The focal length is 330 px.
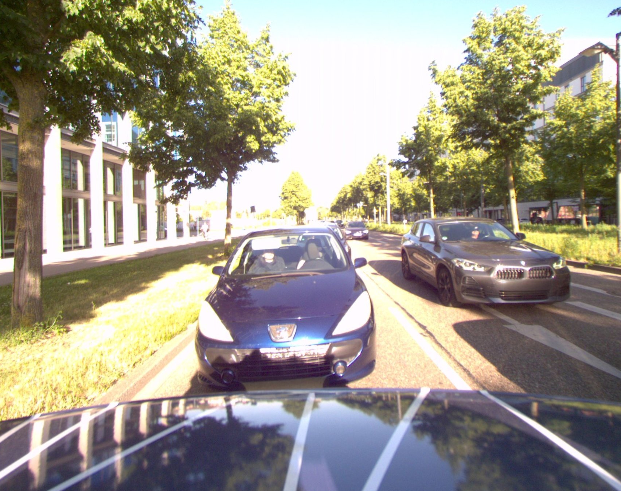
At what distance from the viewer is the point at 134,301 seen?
7195 millimetres

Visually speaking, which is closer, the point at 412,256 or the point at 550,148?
the point at 412,256

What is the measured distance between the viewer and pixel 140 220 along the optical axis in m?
34.2

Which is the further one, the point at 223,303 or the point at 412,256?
the point at 412,256

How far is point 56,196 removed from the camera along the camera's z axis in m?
18.6

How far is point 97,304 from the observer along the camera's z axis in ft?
23.4

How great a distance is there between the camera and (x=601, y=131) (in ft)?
70.6

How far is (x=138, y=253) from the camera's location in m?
19.3

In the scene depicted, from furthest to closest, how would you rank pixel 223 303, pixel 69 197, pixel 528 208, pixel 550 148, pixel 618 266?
1. pixel 528 208
2. pixel 550 148
3. pixel 69 197
4. pixel 618 266
5. pixel 223 303

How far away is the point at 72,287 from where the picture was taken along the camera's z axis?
345 inches

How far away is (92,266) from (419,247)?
13593 mm

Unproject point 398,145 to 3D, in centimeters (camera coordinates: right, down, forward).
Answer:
(640, -735, 2373)

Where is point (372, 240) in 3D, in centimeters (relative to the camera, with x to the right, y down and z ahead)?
(458, -43, 2455)

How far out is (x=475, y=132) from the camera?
14.7m

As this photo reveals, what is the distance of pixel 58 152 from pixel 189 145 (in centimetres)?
1269

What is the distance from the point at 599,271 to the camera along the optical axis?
852cm

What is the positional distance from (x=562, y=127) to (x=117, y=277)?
30.2 meters

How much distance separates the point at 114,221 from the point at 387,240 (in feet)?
78.5

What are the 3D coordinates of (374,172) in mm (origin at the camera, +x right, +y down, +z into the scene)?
(8575, -9789, 43702)

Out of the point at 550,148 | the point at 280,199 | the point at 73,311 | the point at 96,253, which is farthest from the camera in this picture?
the point at 280,199

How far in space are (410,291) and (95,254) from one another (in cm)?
1823

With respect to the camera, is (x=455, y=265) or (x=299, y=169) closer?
(x=455, y=265)

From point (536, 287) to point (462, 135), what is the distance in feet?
40.0
